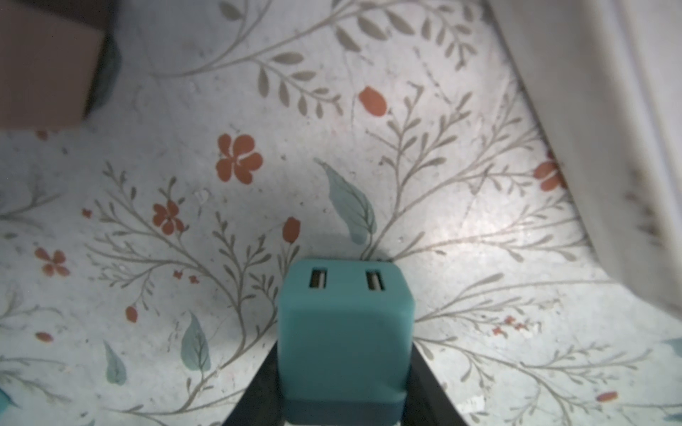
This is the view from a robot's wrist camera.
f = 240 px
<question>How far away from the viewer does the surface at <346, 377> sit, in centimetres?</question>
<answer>7.1 centimetres</answer>
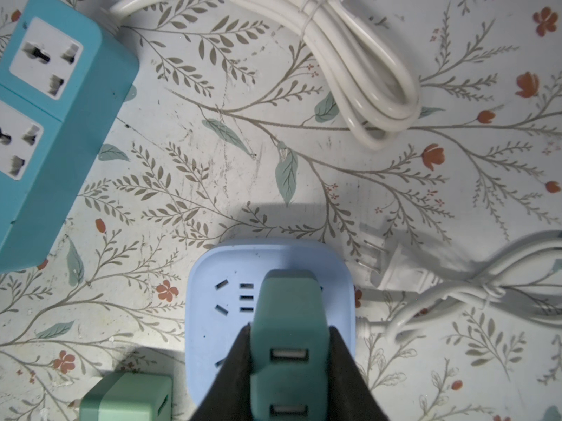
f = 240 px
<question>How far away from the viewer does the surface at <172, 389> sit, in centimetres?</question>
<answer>17.4 centimetres</answer>
